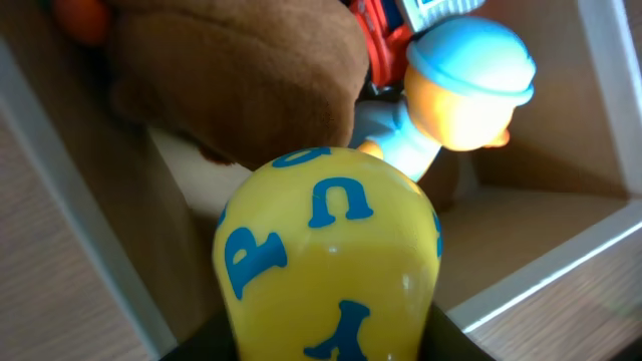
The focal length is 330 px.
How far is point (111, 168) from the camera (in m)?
0.110
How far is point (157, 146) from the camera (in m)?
0.176
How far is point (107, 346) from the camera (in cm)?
18.4
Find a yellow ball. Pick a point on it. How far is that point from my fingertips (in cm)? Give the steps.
Where the fingertips would meet: at (319, 296), depth ≈ 9.5 cm
Yellow ball: at (328, 240), depth ≈ 5.9 cm
Ahead = object depth − fingertip depth = 5.9 − 9.5 = -3.6 cm
Right of the fingertips ≈ 0.2 cm
Down from the fingertips ≈ -2.3 cm
Straight-line distance = √(ahead² + right² + down²) = √((-3.6)² + 0.2² + (-2.3)²) = 4.3 cm
